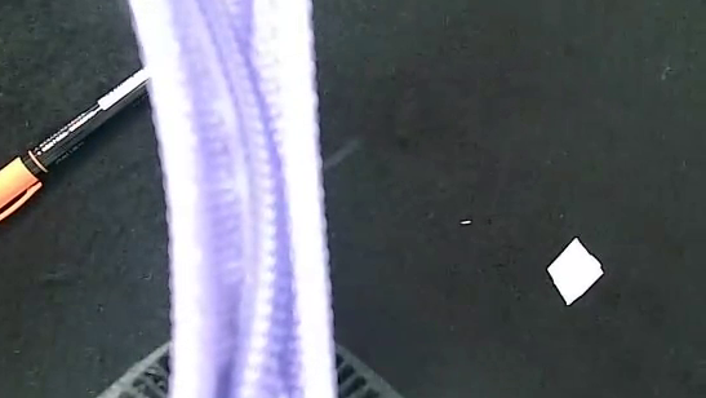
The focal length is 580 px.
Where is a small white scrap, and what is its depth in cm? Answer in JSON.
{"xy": [576, 273], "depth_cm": 26.5}
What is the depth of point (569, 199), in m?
0.265
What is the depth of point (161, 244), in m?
0.251
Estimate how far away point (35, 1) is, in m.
0.248
